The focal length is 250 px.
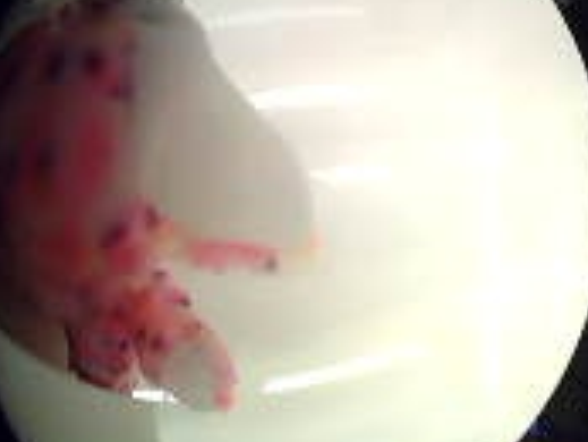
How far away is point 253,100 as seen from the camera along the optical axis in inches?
7.74

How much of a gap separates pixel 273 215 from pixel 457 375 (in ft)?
0.72

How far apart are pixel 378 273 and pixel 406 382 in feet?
0.35

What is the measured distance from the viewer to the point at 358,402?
192 millimetres

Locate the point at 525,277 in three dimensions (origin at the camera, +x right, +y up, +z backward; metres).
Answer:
(0.217, -0.061, -0.171)

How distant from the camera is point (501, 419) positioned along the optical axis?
17.4 centimetres

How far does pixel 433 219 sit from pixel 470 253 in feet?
0.16

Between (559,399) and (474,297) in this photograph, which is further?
(559,399)

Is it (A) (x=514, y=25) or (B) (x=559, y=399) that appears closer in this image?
(A) (x=514, y=25)

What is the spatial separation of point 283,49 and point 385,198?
15.2 cm

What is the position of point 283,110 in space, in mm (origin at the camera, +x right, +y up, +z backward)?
(-12, 84, -195)

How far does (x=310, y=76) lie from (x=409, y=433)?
1.110 ft

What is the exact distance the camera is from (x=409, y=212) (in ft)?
0.61

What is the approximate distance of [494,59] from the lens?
0.552 feet

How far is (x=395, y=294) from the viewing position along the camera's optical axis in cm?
18.7

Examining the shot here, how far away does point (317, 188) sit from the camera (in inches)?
7.58

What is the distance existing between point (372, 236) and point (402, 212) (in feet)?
0.10

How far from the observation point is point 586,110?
0.15 m

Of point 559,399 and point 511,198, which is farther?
point 559,399

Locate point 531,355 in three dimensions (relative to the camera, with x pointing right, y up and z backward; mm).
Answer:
(239, -161, -170)

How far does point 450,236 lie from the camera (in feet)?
0.59
